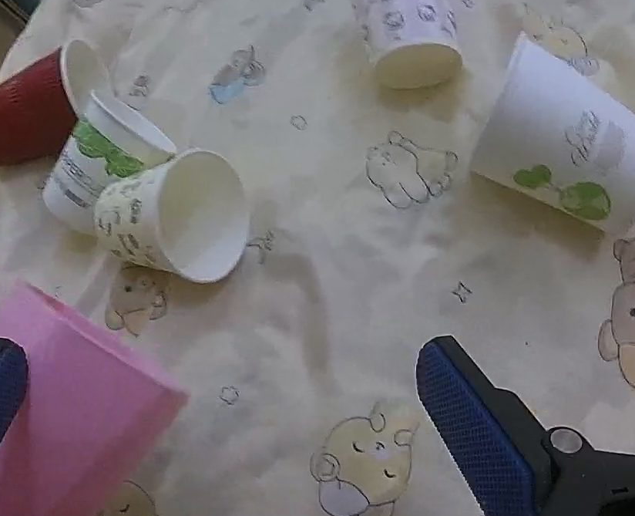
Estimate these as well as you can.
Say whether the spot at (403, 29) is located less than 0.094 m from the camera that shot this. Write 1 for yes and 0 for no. 0
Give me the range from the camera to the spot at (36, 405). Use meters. 0.105 m
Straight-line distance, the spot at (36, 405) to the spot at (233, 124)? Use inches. 9.4 in
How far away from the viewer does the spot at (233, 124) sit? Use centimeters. 30.3 cm
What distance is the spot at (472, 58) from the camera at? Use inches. 9.9 in
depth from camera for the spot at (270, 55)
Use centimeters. 31.3 cm
